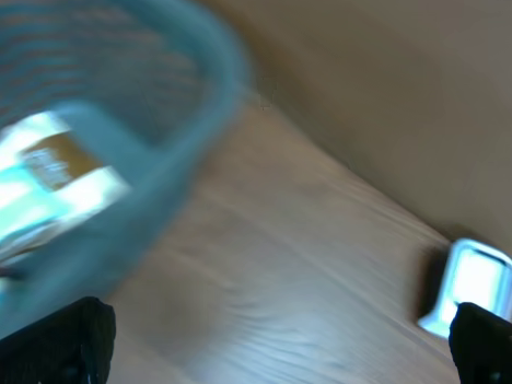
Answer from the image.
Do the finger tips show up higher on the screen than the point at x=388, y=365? yes
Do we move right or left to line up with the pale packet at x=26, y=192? left
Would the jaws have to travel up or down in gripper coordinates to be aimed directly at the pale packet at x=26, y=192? down
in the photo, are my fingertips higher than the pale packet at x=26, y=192 no
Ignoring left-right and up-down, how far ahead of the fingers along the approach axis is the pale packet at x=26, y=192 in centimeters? 28.2
